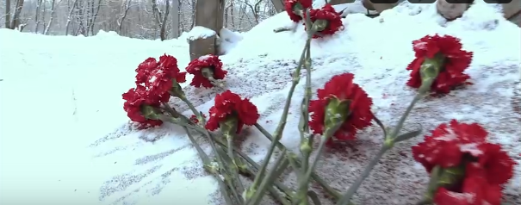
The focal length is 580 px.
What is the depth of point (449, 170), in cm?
40.7
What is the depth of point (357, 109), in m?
0.46
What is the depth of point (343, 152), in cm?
57.1
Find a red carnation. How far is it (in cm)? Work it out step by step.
Location: (449, 145)
Edges: (414, 158), (486, 131)
Size in the image = sqrt((486 - 414)^2 + (158 - 131)^2) = 77 px
Real size: about 5.5 cm
Distance = focal length * real size / size in the image = 580 * 5.5 / 77 = 41.4 cm
